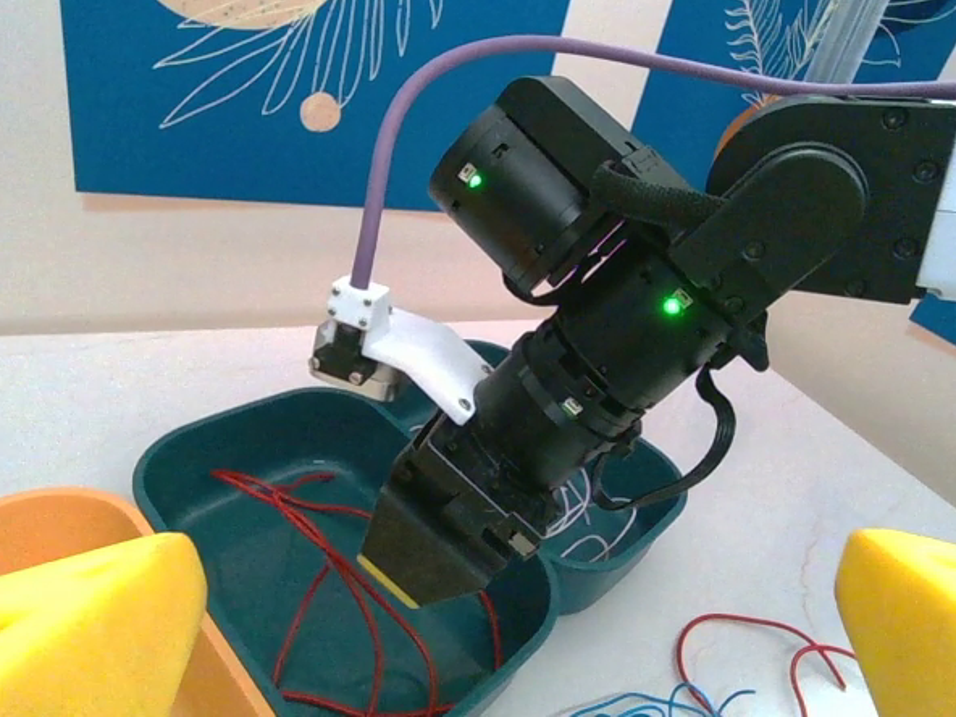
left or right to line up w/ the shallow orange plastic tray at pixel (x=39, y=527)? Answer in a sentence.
With respect to the fingers, the shallow orange plastic tray at pixel (x=39, y=527) is located on the left.
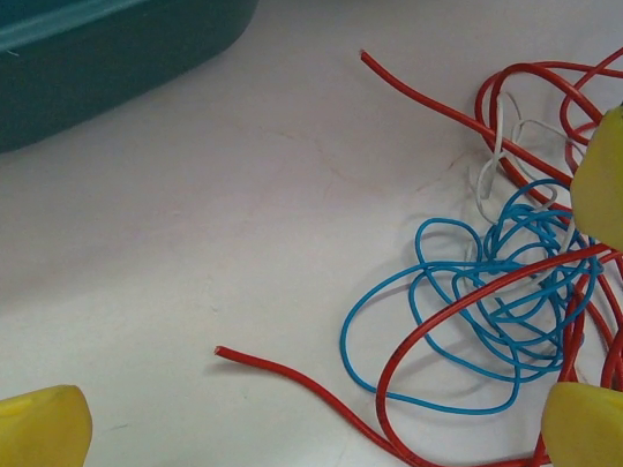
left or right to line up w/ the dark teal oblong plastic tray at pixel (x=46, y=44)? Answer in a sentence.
With respect to the fingers, the dark teal oblong plastic tray at pixel (x=46, y=44) is located on the left.
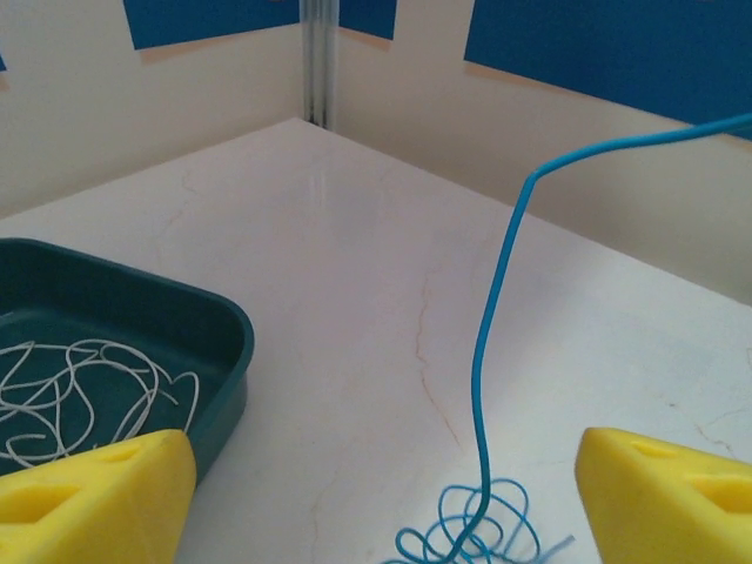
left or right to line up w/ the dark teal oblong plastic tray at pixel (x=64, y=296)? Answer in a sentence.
With respect to the fingers, the dark teal oblong plastic tray at pixel (x=64, y=296) is located on the left.
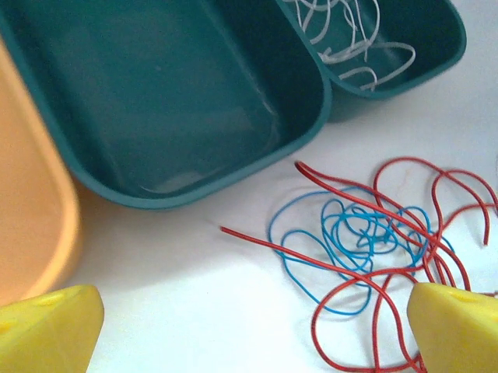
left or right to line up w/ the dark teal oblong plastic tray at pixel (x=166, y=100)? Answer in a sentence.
With respect to the fingers, the dark teal oblong plastic tray at pixel (x=166, y=100) is located on the left.
